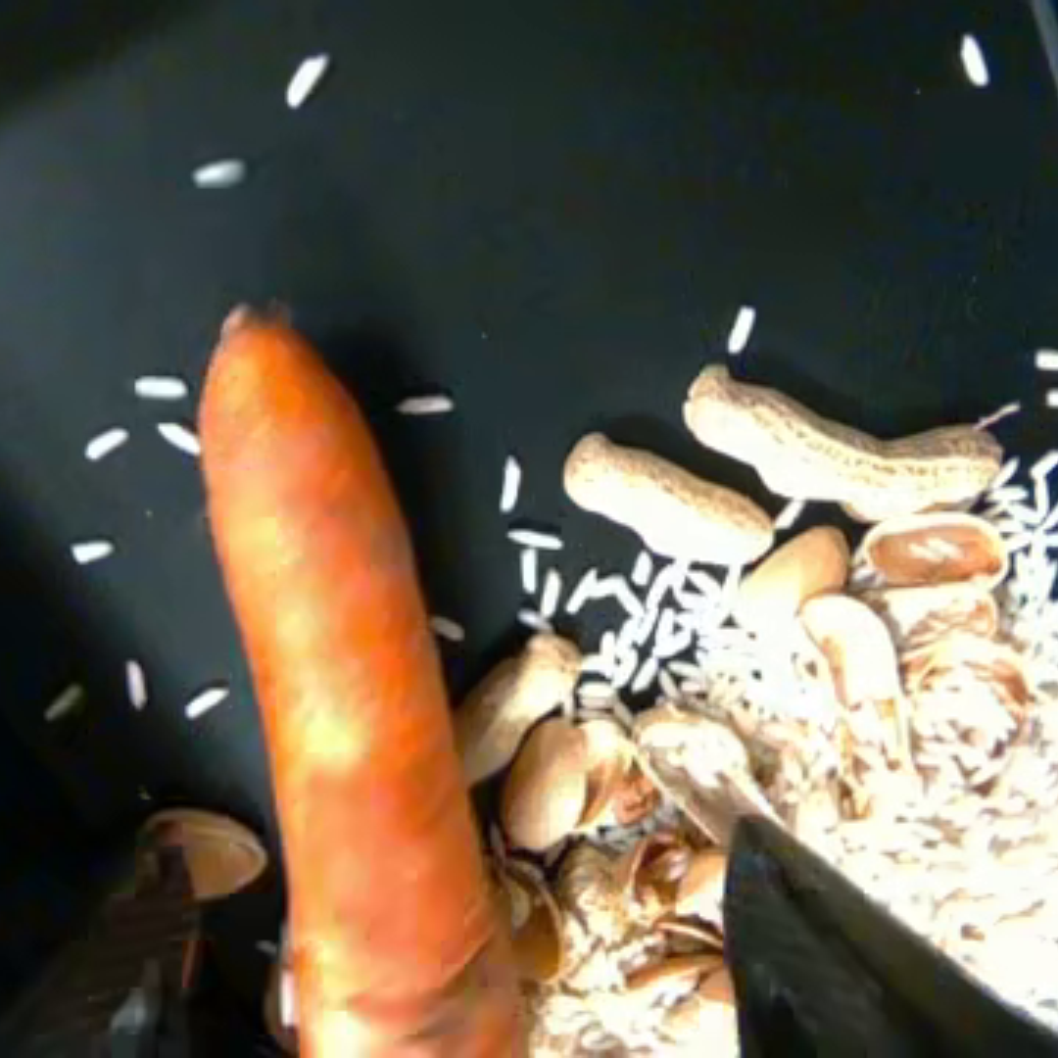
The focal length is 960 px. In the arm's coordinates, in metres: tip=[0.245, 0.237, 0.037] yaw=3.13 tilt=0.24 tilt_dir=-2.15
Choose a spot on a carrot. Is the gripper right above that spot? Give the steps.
Carrot: pixel (333, 621)
Where the gripper would land: (436, 771)
Gap right in the picture ≈ -0.012 m
Gap up in the picture ≈ 0.020 m
Picture right, in the arm's axes = (cos(yaw), sin(yaw)) = (cos(3.13), sin(3.13)) = (-1.000, 0.012)
Picture up, in the arm's axes = (-sin(yaw), cos(yaw)) = (-0.012, -1.000)
Move = gap right × picture right + gap up × picture up = -0.012 × (-1.000, 0.012) + 0.020 × (-0.012, -1.000) = (0.012, -0.020) m
Target = tip + move = (0.245, 0.237) + (0.012, -0.020) = (0.257, 0.217) m
Length of the move = √(0.012² + (-0.020)²) = 0.023 m
Lined up (within 0.02 m)? 0.023 ≥ 0.02, so no
